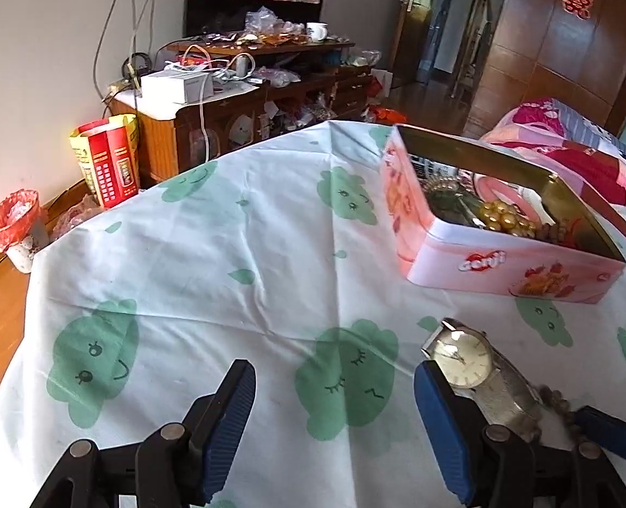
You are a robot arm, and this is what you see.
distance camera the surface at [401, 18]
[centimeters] 240.8 cm.
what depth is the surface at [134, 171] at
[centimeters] 107.1 cm.
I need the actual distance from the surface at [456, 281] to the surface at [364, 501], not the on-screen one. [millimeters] 138 mm.
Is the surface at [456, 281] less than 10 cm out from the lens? No.
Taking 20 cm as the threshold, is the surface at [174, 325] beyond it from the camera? No.
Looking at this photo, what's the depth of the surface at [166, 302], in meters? 0.152 m.
